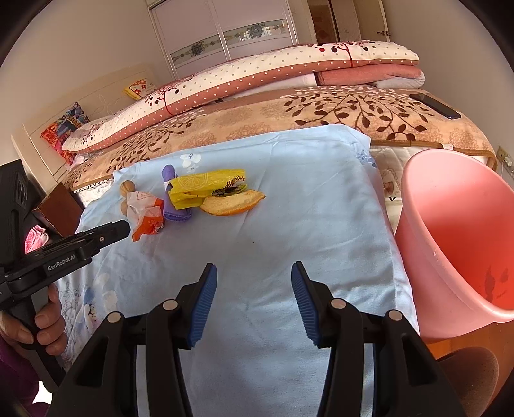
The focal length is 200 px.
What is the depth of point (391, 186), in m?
0.371
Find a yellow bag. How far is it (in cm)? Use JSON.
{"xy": [188, 191], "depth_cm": 21.0}
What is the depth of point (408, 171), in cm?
14.8
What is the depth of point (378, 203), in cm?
16.7
